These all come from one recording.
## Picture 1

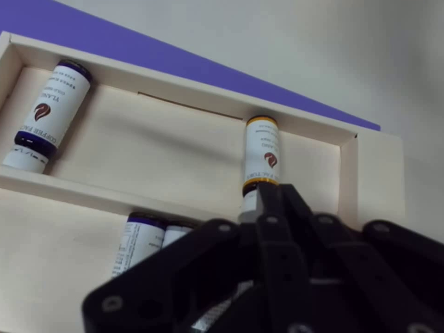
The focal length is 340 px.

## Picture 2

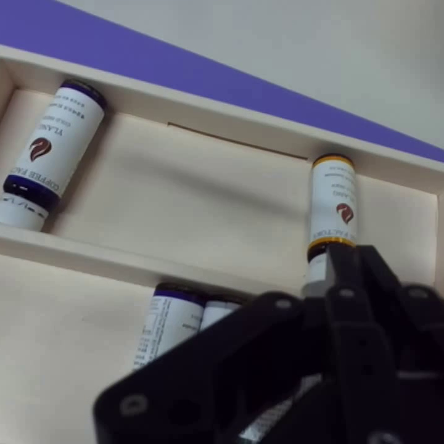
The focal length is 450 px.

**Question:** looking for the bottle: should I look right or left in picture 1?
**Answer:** left

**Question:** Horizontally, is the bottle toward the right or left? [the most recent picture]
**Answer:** left

